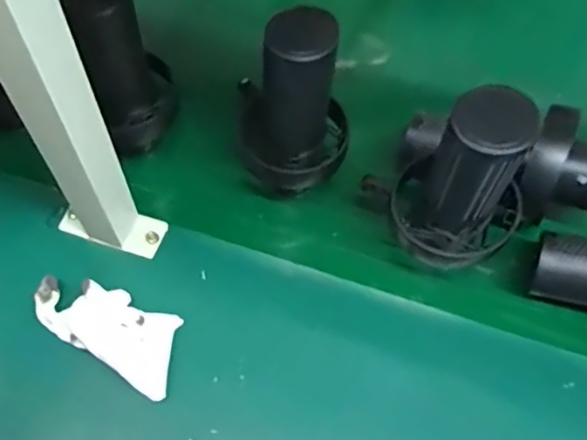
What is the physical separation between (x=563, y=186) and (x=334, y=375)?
25.8cm

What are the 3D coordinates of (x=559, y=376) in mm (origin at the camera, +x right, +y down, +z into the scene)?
(212, 129, 476)

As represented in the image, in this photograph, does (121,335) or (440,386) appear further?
(440,386)

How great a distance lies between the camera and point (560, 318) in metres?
0.538

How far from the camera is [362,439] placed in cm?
55.4

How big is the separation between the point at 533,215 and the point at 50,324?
0.429 m

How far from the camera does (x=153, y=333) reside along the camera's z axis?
455mm

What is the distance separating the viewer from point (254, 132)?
0.509m

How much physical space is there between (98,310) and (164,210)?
222 millimetres

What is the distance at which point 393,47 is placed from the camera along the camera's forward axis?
38.26 inches

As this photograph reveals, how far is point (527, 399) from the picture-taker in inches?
19.08

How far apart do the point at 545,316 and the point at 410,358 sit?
0.128 meters

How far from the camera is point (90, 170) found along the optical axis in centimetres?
42.2

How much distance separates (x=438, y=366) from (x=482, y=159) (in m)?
0.213

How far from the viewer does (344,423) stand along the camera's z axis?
22.00 inches

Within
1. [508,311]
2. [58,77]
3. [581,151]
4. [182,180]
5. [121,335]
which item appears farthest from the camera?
[182,180]

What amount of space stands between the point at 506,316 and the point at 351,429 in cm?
18.3

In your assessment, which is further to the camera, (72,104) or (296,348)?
(296,348)

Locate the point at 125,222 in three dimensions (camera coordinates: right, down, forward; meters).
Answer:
(-0.152, 0.003, 0.496)

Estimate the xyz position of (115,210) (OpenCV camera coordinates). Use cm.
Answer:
(-15.5, -0.8, 47.8)

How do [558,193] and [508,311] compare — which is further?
[508,311]

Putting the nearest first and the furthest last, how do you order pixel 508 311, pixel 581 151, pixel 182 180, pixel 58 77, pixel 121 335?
pixel 58 77 → pixel 121 335 → pixel 581 151 → pixel 508 311 → pixel 182 180

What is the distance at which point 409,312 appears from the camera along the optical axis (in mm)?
517
